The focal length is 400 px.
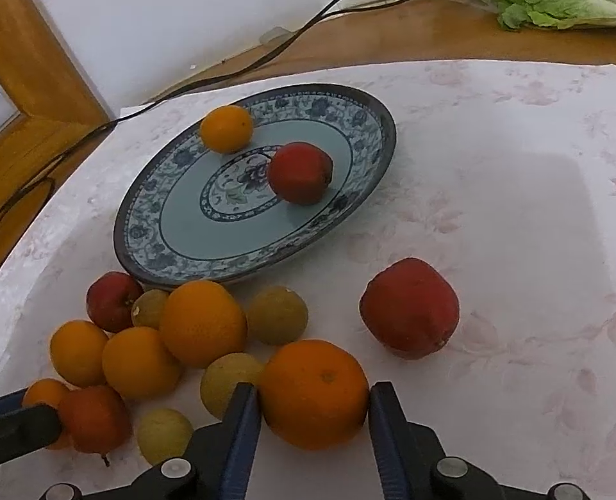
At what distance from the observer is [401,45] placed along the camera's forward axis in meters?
0.332

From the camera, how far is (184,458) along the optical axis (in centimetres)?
8.0

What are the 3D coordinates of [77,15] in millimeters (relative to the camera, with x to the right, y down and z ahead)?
(-276, -294, 360)

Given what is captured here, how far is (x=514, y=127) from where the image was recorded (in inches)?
7.83

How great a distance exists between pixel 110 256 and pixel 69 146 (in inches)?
12.58

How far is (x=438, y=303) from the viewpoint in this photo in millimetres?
118

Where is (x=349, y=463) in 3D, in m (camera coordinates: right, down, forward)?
(0.014, 0.070, 0.117)

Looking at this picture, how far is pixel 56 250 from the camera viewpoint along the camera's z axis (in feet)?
0.912

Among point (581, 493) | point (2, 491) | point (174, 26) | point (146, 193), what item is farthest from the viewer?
point (174, 26)

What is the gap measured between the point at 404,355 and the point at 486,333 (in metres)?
0.033

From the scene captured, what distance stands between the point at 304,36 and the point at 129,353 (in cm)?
41.3

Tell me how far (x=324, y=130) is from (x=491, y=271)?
140 mm

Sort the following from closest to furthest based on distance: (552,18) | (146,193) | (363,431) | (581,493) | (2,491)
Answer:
(581,493)
(363,431)
(2,491)
(146,193)
(552,18)

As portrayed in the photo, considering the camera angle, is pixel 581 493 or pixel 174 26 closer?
pixel 581 493

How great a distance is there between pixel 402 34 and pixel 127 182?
0.969ft

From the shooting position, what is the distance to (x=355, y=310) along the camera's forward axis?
15.6 cm

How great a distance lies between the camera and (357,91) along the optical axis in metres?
0.236

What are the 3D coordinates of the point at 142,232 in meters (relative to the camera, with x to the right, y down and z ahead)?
(-0.100, -0.012, 0.225)

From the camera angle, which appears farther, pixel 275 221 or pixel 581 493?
pixel 275 221

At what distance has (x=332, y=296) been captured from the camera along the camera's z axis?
0.536 feet

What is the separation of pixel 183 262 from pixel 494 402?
0.158 metres

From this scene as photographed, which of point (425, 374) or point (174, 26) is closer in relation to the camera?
point (425, 374)

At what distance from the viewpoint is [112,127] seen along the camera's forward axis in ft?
1.445
